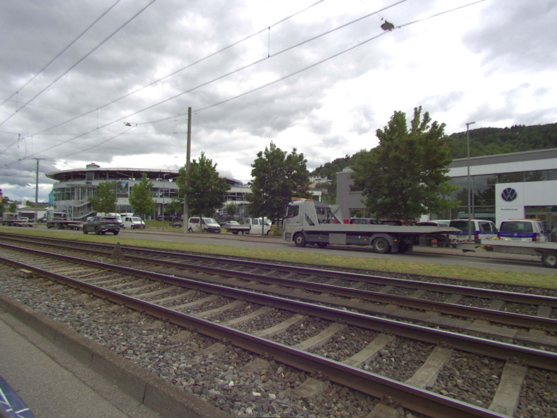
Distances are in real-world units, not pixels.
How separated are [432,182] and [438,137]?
2.49 meters

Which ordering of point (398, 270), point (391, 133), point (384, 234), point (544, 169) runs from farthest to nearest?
point (544, 169), point (391, 133), point (384, 234), point (398, 270)

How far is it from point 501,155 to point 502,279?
25.9 m

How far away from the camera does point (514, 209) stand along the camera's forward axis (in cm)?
2797

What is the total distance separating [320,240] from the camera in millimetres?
17893

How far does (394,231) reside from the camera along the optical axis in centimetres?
1516

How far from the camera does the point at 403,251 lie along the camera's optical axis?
16.8m

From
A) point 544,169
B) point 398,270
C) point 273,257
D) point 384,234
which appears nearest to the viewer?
point 398,270

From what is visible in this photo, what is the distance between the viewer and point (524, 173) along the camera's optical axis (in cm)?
2800

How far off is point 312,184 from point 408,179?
34.2 ft

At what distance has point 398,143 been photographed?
19.5 meters

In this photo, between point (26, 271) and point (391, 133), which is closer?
point (26, 271)

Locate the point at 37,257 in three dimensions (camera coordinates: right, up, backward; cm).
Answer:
(-936, -184, -1323)

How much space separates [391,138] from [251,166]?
12275 millimetres

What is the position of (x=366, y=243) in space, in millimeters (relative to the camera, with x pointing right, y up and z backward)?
(4064, -1531, -16167)

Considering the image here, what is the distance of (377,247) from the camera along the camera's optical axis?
52.0ft

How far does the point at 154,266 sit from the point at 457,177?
28.6m

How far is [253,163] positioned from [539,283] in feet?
73.6

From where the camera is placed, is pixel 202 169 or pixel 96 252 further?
pixel 202 169

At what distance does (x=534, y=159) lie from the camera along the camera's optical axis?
27468 millimetres

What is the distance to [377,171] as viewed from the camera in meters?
19.9

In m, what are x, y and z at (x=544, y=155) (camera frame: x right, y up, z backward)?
(20.23, 3.93, -27.02)
